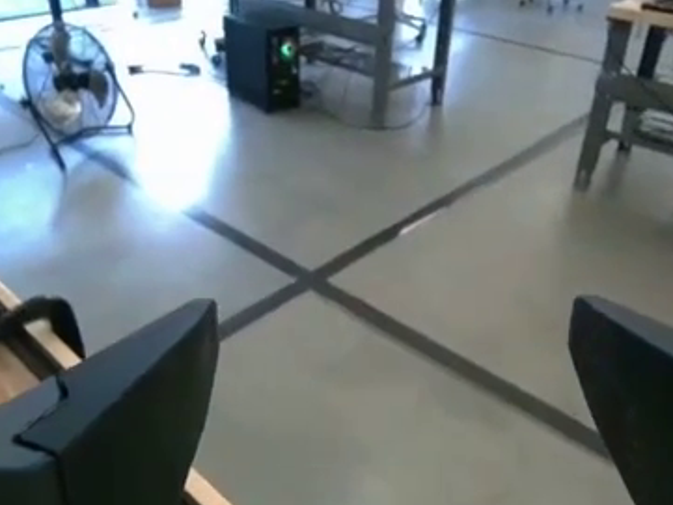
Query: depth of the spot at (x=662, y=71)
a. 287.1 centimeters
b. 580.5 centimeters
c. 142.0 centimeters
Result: a
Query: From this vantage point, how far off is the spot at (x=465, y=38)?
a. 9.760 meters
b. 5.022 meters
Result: b
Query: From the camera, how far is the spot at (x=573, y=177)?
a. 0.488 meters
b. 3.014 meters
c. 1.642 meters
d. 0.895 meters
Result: b
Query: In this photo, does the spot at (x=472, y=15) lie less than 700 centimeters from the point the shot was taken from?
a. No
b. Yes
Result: b
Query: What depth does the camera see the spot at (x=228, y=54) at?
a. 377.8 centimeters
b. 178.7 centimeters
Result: a
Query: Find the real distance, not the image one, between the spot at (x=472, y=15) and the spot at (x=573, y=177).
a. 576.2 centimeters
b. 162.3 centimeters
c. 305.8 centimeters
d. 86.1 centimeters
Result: c
